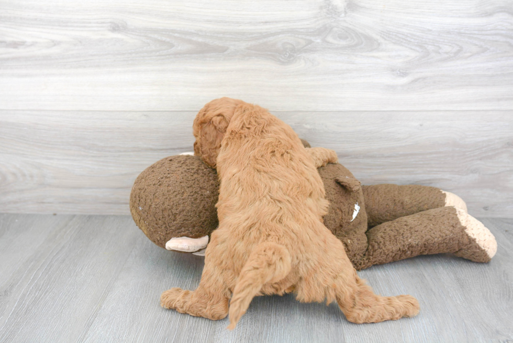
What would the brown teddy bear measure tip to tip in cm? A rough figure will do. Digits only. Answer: 55
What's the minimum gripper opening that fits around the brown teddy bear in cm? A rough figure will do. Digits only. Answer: 20
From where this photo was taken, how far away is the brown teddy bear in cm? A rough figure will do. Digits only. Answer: 79
